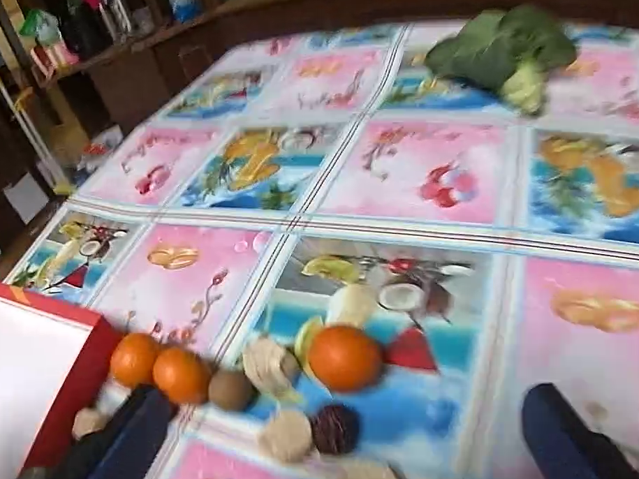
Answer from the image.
depth to the brown kiwi-looking fruit located at <231, 388>: 20.1 cm.
depth to the leafy green vegetable located at <502, 53>: 31.3 cm.
depth to the dark red fruit located at <336, 428>: 17.8 cm.
width (the dark red fruit located at <336, 428>): 2.2 cm.
